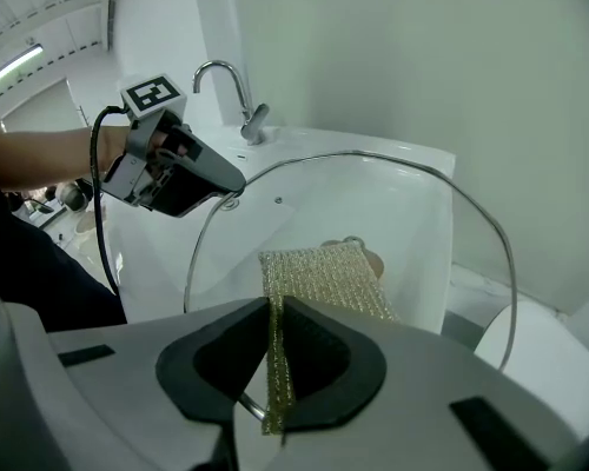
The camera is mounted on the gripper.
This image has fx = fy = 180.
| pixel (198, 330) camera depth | 6.7 centimetres. |
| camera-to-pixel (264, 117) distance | 38.8 centimetres. |
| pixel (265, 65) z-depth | 48.0 centimetres. |
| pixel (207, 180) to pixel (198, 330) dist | 17.1 centimetres. |
